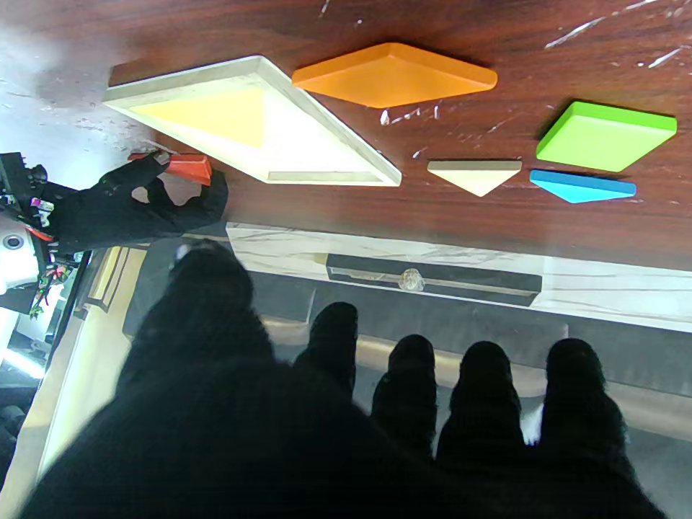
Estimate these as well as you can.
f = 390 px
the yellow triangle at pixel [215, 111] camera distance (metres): 0.247
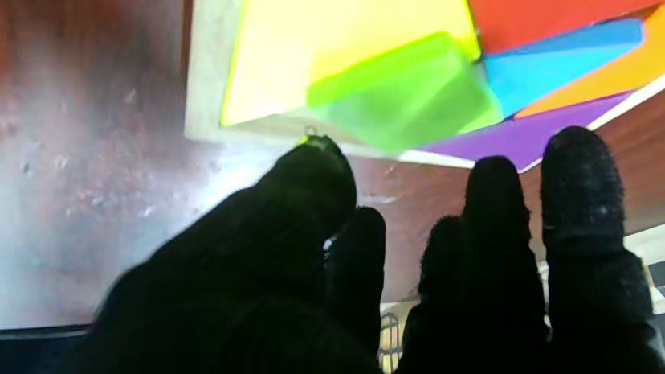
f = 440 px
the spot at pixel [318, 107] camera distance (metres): 0.146
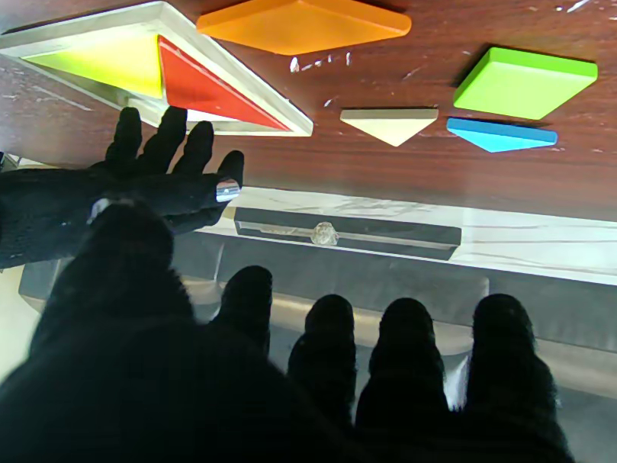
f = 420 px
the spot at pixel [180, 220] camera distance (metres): 0.299
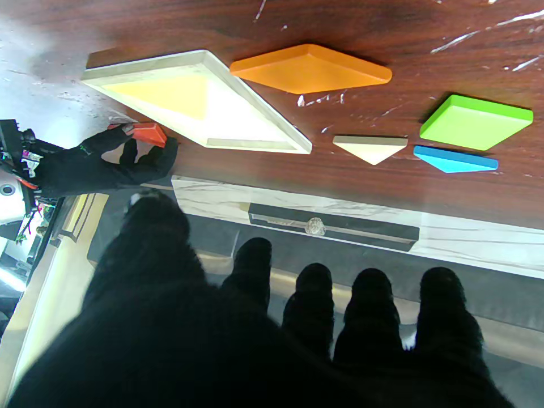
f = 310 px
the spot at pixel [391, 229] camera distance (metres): 0.566
